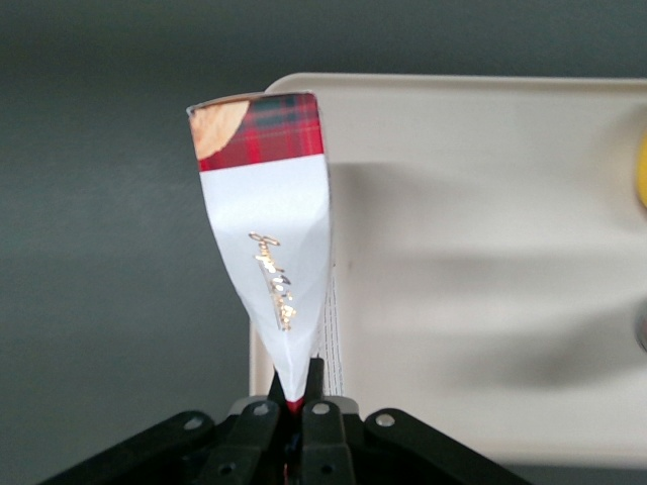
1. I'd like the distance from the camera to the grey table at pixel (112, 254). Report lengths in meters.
0.287 m
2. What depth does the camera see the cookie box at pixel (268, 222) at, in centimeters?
12.1 cm
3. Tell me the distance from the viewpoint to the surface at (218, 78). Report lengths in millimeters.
277 mm
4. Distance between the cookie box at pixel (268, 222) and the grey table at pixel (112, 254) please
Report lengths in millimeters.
217 mm
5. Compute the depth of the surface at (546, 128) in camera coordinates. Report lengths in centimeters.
27.5 cm
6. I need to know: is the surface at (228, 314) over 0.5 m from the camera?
no
